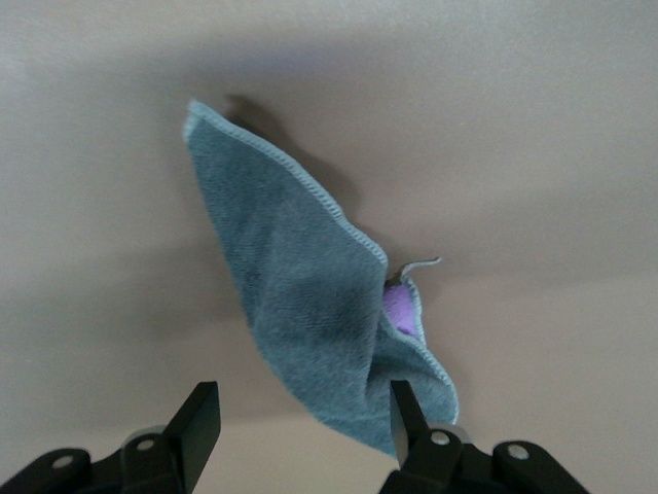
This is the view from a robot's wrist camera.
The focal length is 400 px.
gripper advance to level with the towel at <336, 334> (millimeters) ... 49
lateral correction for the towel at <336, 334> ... right
